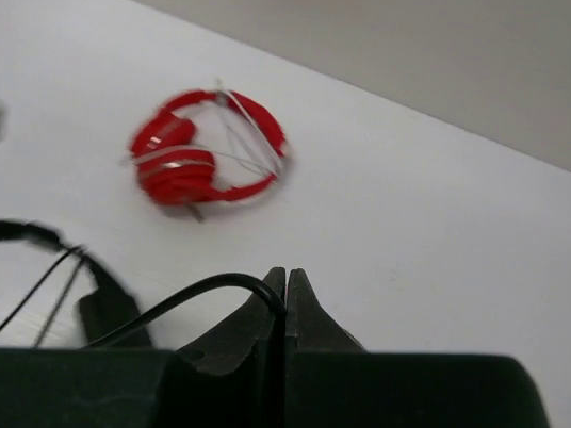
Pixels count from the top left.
i need the depth for pixel (443,56)
Reply in plain English. -> Roughly 57.4cm.
Distance from pixel (92,81) to pixel (6,96)? Reply in plain English. -> Straight line: 10.9cm.
Where along the depth axis is pixel (42,58), counting from the camera? Reply in plain English. -> Roughly 62.0cm from the viewpoint.
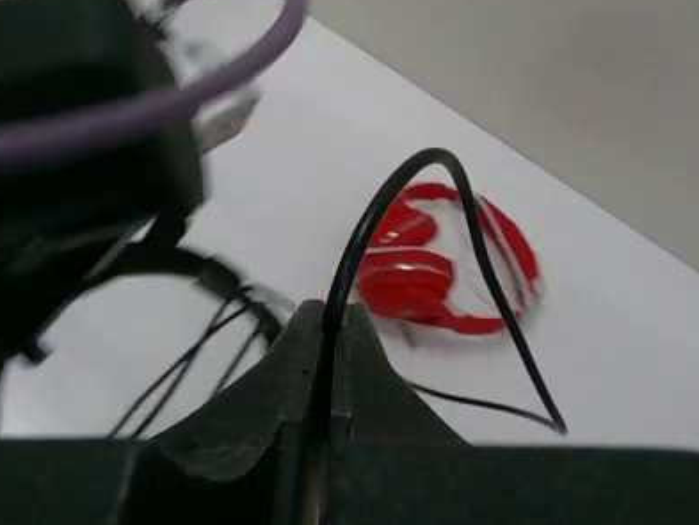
i need the depth for pixel (153,392)
Reply in plain English. -> Roughly 58.0cm.
Distance from pixel (370,136) to pixel (438,2)? Reply in plain English. -> Straight line: 17.1cm.
Where along the depth axis is pixel (370,136), counting from the camera? Reply in plain English. -> Roughly 80.6cm from the viewpoint.
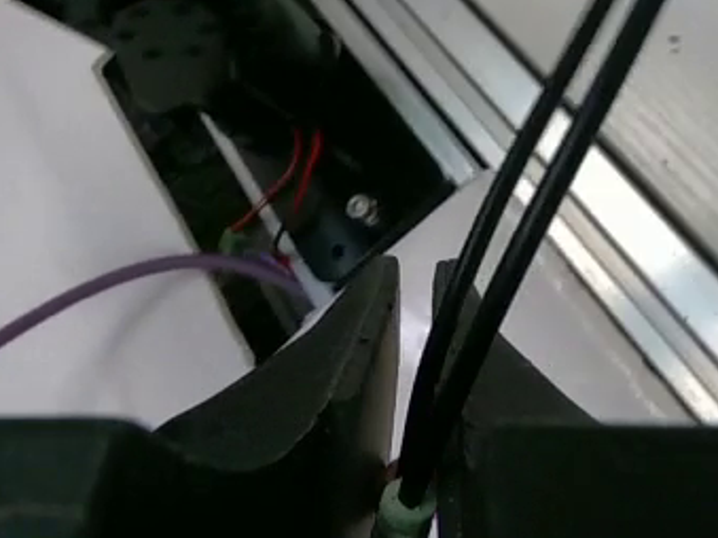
i need the depth for pixel (693,157)
Reply in plain English. -> Roughly 29.4cm.
Distance from pixel (62,246) to pixel (354,87)? Reply in plain English. -> Straight line: 17.4cm.
Where along the depth axis is pixel (354,87), counting from the camera? Reply in plain English. -> Roughly 36.5cm from the viewpoint.
